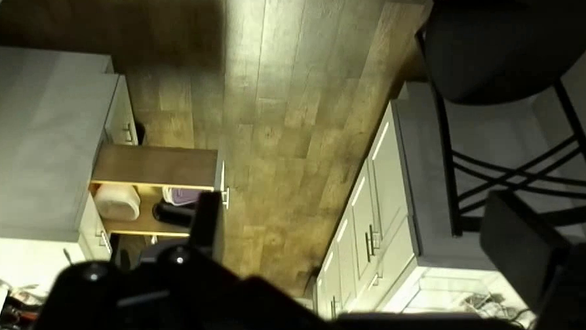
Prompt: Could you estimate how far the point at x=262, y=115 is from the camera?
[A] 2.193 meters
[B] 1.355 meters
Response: A

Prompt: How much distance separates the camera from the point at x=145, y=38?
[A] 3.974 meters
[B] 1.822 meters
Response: B

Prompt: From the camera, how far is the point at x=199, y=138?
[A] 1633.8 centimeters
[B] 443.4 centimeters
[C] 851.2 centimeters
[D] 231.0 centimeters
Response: D

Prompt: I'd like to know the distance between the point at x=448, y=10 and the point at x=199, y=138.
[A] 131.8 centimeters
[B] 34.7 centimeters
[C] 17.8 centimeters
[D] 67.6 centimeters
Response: A

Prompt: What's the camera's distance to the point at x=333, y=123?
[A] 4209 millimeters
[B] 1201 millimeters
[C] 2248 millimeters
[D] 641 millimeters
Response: C

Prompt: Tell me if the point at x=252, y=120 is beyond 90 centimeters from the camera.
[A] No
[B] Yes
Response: B

